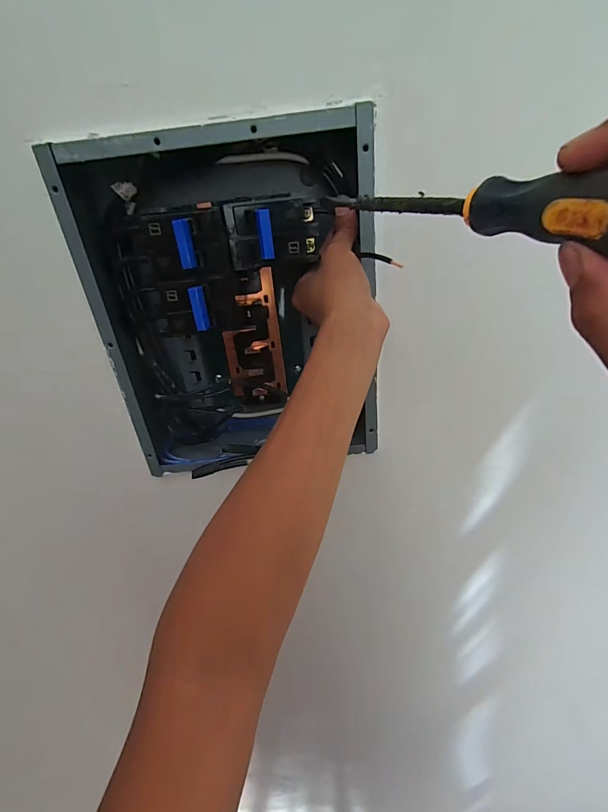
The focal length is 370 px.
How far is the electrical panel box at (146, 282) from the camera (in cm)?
38.5
